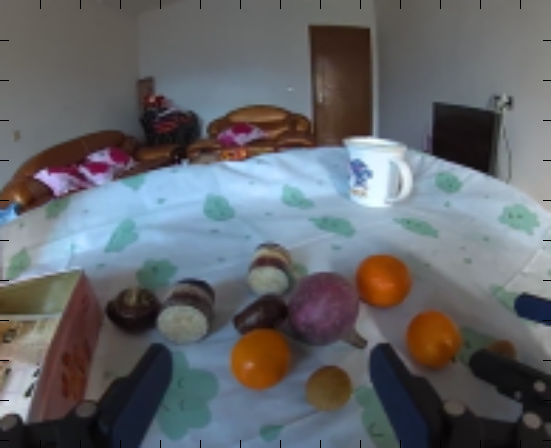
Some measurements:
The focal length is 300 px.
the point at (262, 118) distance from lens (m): 3.77
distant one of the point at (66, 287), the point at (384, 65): point at (384, 65)
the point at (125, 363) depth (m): 0.18
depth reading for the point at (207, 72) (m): 3.99
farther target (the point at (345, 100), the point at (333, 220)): point at (345, 100)
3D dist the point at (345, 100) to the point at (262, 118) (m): 1.30
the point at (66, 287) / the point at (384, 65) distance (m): 4.39
